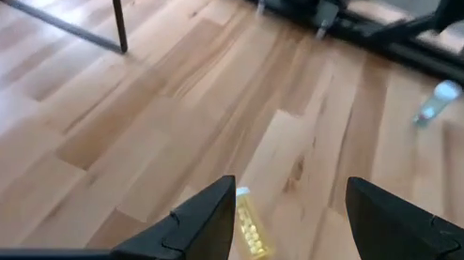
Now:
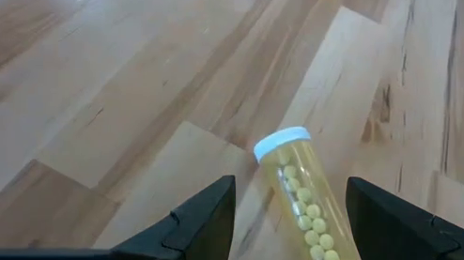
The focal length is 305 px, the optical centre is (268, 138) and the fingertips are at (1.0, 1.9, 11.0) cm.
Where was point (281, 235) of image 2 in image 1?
[236, 244]
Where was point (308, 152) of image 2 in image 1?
[249, 201]
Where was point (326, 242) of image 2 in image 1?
[258, 244]
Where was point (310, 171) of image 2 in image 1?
[249, 211]
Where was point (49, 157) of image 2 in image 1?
[122, 207]
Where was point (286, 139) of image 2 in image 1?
[239, 193]
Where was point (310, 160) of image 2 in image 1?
[250, 206]
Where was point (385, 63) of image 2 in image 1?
[302, 144]
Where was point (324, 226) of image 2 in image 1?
[258, 237]
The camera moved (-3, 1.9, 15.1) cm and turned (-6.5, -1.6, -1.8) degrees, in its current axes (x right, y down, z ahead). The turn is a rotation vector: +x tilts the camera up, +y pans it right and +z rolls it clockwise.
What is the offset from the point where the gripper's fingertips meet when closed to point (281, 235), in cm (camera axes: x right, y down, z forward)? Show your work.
In image 1: (236, 244)
Lens distortion: small
Without the rotation = (236, 244) rotated by (6.5, 1.6, 1.8) degrees = (243, 205)
Parallax in x = 243 − 281 = -38 px
Pixels from centre = 243 − 268 = -25 px
Depth = (focal length × move right − pixels from centre × move ahead) / parallax = (305 × (-3) − (-25) × 15.1) / (-38) = (-915 − (-377.5)) / (-38) = -537.5 / (-38) = 14.1 cm
Right of the camera = (x − centre x) × depth / focal length = (281 − 268) × 14.1 / 305 = 0.6 cm
Down from the camera = (y − centre y) × depth / focal length = (235 − 138) × 14.1 / 305 = 4.5 cm
From the fingertips = (right, down, depth) − fingertips = (0.6, 4.5, 14.1) − (1.0, 1.9, 11.0) = (-0.4, 2.6, 3.1) cm
Is that point where the fingertips would close? no
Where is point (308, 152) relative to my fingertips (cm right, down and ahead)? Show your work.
In image 1: (249, 201)
Lens distortion: small
Without the rotation = (249, 201) rotated by (6.5, 1.6, 1.8) degrees = (256, 165)
Parallax in x = 256 − 308 = -52 px
Pixels from centre = 256 − 268 = -12 px
Depth = (focal length × move right − pixels from centre × move ahead) / parallax = (305 × (-3) − (-12) × 15.1) / (-52) = (-915 − (-181.2)) / (-52) = -733.8 / (-52) = 14.1 cm
Right of the camera = (x − centre x) × depth / focal length = (308 − 268) × 14.1 / 305 = 1.8 cm
Down from the camera = (y − centre y) × depth / focal length = (152 − 138) × 14.1 / 305 = 0.6 cm
From the fingertips = (right, down, depth) − fingertips = (1.8, 0.6, 14.1) − (1.0, 1.9, 11.0) = (0.8, -1.3, 3.1) cm
Is that point where the fingertips would close? no
